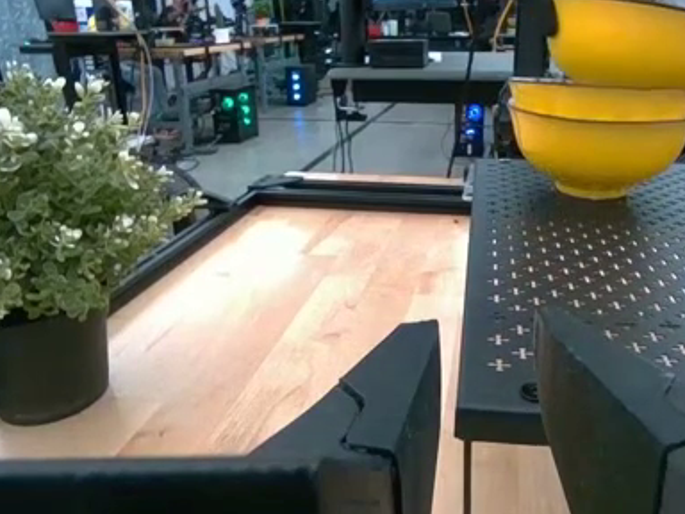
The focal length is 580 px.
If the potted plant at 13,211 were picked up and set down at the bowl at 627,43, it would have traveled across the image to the right.
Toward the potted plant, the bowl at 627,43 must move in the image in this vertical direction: down.
